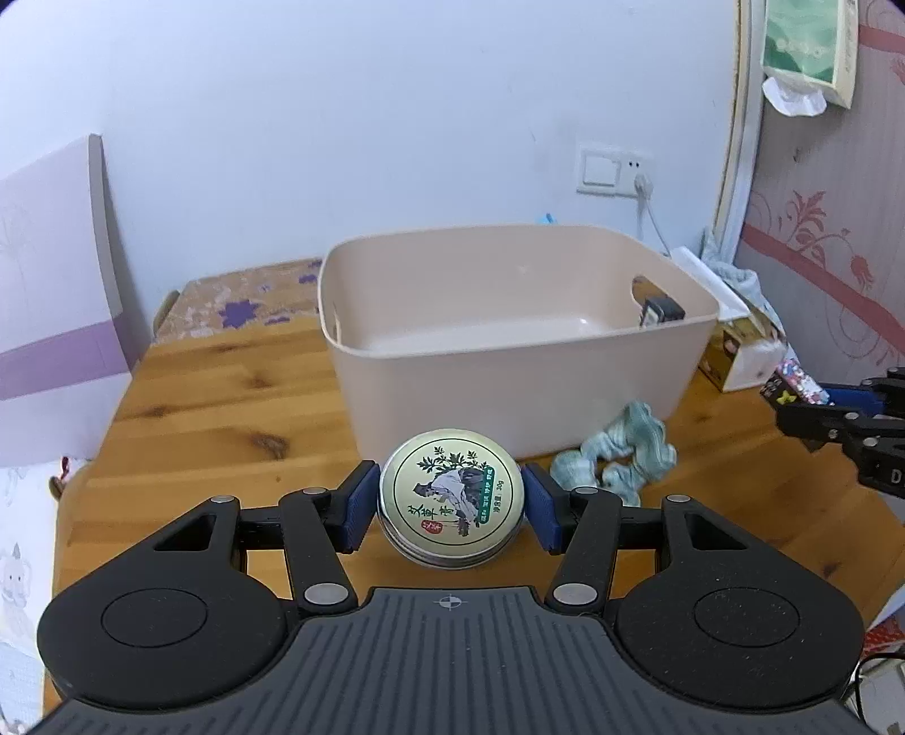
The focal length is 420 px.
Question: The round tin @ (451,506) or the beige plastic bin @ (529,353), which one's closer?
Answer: The round tin is the nearer one.

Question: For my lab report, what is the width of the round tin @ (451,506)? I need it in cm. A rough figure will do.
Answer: 5 centimetres

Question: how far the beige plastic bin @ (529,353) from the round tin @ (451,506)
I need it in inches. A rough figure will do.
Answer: About 5 inches apart.

